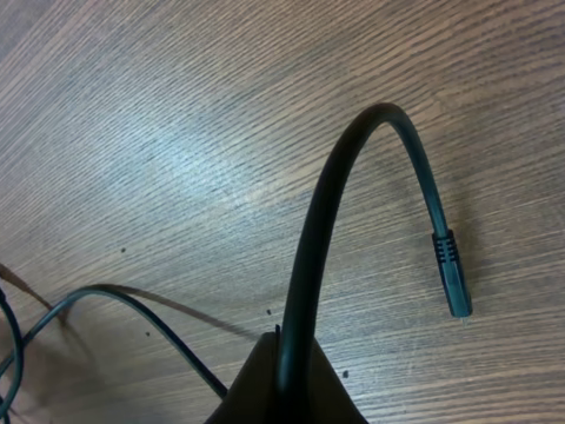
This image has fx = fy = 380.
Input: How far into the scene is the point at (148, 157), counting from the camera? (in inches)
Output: Approximately 8.6 in.
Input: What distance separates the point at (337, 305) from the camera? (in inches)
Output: Approximately 7.9 in.
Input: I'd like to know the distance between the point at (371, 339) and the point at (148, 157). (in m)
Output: Approximately 0.159 m.
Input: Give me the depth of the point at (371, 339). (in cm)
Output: Approximately 20.0 cm.
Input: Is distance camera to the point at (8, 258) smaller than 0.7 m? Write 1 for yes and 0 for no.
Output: 1
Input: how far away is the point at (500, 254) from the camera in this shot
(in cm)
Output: Approximately 16.3 cm.
